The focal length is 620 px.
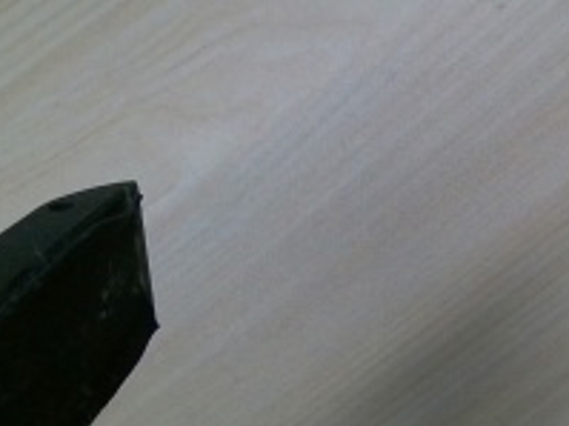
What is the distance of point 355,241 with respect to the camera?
170 mm

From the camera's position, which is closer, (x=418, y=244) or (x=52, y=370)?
(x=52, y=370)

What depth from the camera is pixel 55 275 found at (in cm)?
7.7

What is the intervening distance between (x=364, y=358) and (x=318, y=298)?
2.0 cm

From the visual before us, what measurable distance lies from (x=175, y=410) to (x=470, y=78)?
0.400 ft

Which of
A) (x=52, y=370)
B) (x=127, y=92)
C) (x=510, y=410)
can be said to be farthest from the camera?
(x=127, y=92)

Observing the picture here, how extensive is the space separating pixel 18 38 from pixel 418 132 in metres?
0.132

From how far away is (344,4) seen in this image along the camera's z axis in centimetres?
18.3

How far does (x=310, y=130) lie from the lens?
18.0cm

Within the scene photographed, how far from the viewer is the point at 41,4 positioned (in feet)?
0.704

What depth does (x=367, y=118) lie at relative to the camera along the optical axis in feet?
0.574

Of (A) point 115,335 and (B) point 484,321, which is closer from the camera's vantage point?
(A) point 115,335

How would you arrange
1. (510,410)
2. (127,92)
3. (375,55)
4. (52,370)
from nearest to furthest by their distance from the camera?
(52,370)
(510,410)
(375,55)
(127,92)

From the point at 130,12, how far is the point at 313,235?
93mm

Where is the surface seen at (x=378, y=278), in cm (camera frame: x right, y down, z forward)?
(2.6, 1.8, 16.6)

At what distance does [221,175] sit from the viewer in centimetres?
18.5

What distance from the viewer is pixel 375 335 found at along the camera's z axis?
0.164 m

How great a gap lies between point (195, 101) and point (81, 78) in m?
0.039

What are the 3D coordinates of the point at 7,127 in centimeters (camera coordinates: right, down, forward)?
(-8.3, -2.6, 21.0)

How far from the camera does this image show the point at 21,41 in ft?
0.702

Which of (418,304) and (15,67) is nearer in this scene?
(418,304)

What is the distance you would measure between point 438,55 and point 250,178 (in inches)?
2.53

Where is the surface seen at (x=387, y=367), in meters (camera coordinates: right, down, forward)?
(0.027, 0.041, 0.162)
